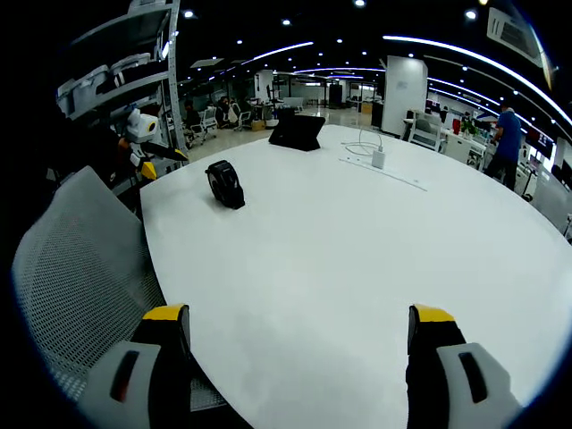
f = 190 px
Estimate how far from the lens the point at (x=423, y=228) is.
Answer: ~30.9 centimeters
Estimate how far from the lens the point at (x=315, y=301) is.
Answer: ~21.3 centimeters
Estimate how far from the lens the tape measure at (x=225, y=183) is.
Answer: ~35.3 centimeters
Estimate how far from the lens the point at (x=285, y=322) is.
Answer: ~19.2 centimeters
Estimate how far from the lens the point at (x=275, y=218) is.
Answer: ~34.7 centimeters
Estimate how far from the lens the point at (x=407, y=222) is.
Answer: ~32.4 centimeters
